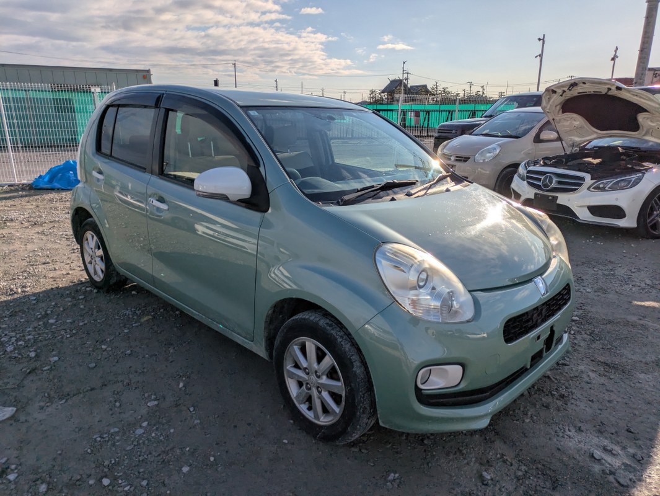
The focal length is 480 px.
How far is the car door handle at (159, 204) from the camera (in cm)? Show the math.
Edges: (147, 200), (168, 207)
Real size ≈ 12.6 cm
Size in pixels = √((168 − 147)² + (207 − 200)²) = 22 px
Distance from the camera = focal length × real size ÷ size in pixels = 480 × 12.6 ÷ 22 = 274.9 cm
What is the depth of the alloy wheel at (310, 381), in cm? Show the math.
Edges: (293, 340), (334, 423)
Real size ≈ 41.0 cm
Size in pixels = √((334 − 293)² + (423 − 340)²) = 93 px
Distance from the camera = focal length × real size ÷ size in pixels = 480 × 41.0 ÷ 93 = 211.6 cm
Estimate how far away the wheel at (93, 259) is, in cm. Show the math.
Edges: (88, 230), (98, 282)
Real size ≈ 41.2 cm
Size in pixels = √((98 − 88)² + (282 − 230)²) = 53 px
Distance from the camera = focal length × real size ÷ size in pixels = 480 × 41.2 ÷ 53 = 373.1 cm
